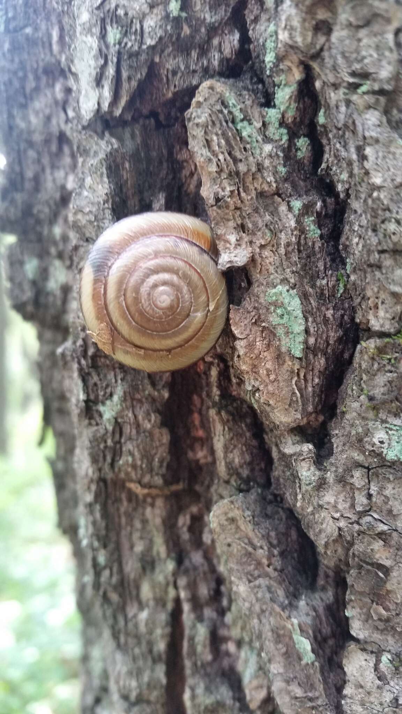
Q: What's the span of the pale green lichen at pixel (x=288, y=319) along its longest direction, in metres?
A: 0.013
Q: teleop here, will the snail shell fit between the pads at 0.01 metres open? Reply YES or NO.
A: NO
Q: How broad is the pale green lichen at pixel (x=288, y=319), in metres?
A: 0.006
